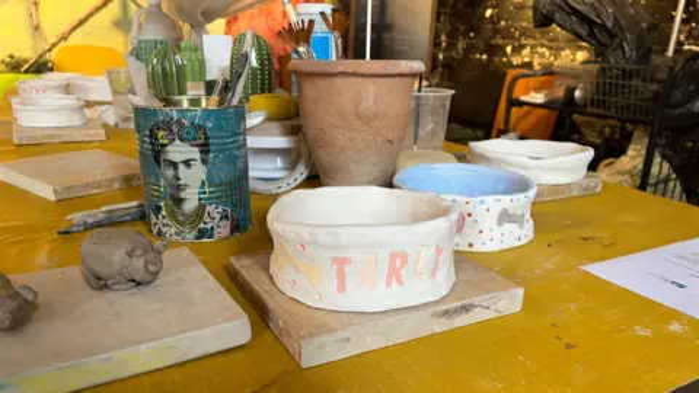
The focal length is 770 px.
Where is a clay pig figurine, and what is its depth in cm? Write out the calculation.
Location: (120, 259)
Edge pixels: (80, 258), (162, 259)
Span in pixels = sqrt((162 - 80)^2 + (259 - 258)^2) = 82 px
Actual span: about 6.8 cm
Distance from the camera = focal length * actual span / span in pixels = 770 * 6.8 / 82 = 63.9 cm
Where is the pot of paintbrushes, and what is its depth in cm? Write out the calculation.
Location: (194, 160)
Edge pixels: (175, 63), (198, 240)
Span in pixels = sqrt((198 - 175)^2 + (240 - 63)^2) = 178 px
Actual span: about 17.9 cm
Distance from the camera = focal length * actual span / span in pixels = 770 * 17.9 / 178 = 77.4 cm
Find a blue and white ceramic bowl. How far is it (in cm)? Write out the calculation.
Location: (479, 203)
Edge pixels: (401, 171), (533, 229)
Span in pixels = sqrt((533 - 401)^2 + (229 - 171)^2) = 144 px
Actual span: about 14.8 cm
Distance from the camera = focal length * actual span / span in pixels = 770 * 14.8 / 144 = 79.1 cm
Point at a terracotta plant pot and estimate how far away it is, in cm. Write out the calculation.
Location: (356, 117)
Edge pixels: (353, 184), (357, 60)
Span in pixels = sqrt((357 - 353)^2 + (184 - 60)^2) = 124 px
Actual span: about 13.5 cm
Distance from the camera = focal length * actual span / span in pixels = 770 * 13.5 / 124 = 83.8 cm
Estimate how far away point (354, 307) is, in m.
0.631
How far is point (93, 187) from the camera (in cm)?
97.1
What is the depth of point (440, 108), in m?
1.090
